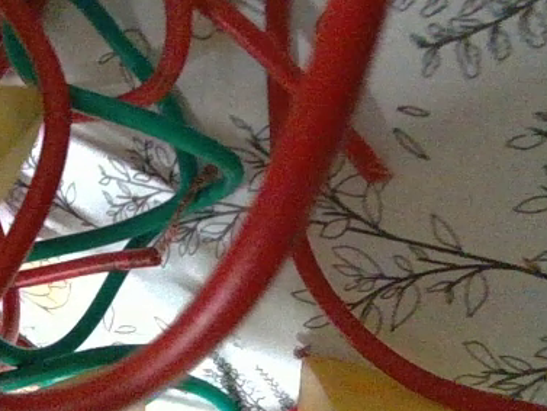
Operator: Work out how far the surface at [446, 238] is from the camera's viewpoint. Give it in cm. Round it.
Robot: 8 centimeters.
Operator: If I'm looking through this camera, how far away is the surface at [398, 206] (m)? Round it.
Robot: Looks like 0.08 meters.
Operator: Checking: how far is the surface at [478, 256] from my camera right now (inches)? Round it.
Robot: I'd estimate 3 inches.
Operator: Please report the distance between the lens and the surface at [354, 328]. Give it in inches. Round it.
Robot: It's roughly 4 inches from the lens.
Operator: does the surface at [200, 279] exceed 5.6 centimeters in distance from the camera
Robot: yep
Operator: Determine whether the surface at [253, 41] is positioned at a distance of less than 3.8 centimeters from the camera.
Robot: nope
